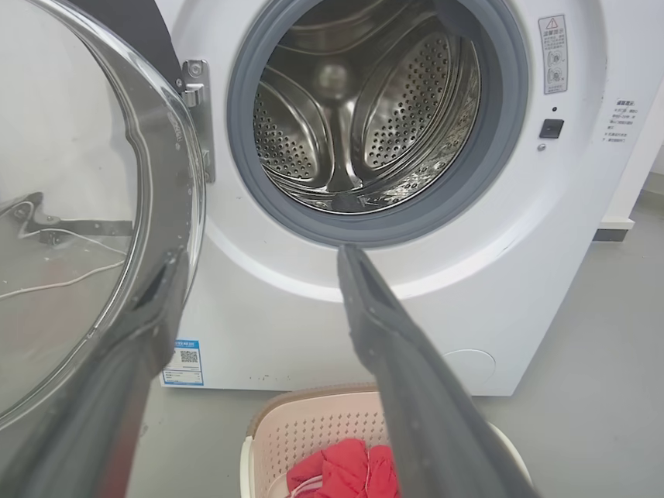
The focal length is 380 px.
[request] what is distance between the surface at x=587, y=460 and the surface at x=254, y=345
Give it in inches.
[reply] 21.9 in
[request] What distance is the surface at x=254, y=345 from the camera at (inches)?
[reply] 23.3 in
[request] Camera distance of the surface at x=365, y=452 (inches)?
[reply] 22.0 in
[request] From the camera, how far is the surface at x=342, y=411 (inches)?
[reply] 21.6 in
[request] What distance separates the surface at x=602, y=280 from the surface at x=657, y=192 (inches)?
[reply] 28.2 in
